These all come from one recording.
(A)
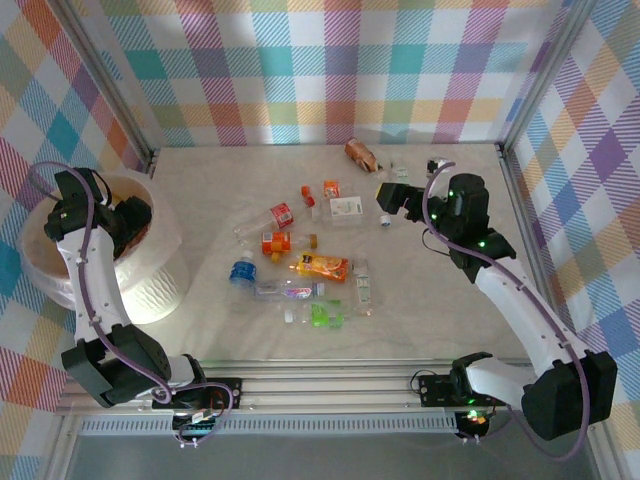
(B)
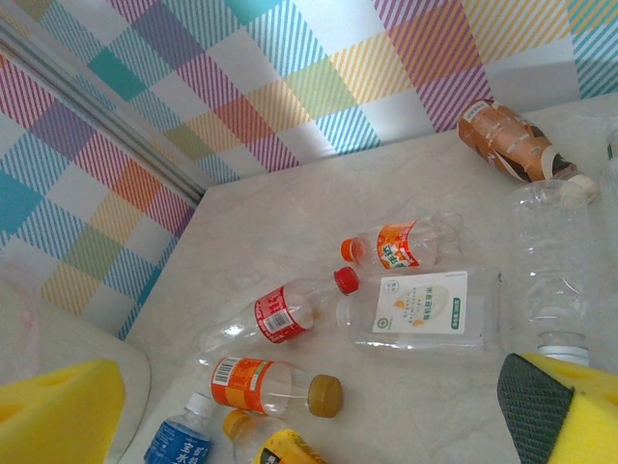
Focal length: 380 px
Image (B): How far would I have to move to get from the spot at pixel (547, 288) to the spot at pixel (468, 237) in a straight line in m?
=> 0.099
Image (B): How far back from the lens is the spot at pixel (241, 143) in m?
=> 0.733
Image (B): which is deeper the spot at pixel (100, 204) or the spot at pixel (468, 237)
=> spot at pixel (100, 204)
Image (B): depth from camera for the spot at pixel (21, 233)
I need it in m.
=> 0.675
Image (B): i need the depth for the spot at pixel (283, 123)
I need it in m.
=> 0.649
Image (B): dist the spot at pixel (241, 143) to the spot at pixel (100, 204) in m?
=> 0.326
